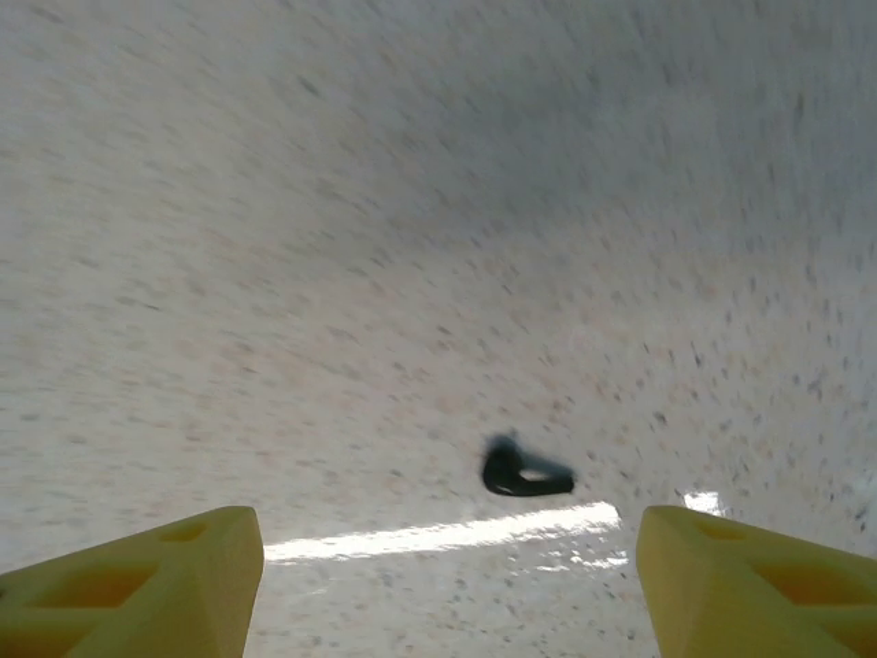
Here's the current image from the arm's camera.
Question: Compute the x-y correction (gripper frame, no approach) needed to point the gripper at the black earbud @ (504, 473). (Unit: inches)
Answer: Right: 0.8 in, then down: 2.1 in

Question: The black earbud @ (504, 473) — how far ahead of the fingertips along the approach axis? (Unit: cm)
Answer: 7.8 cm

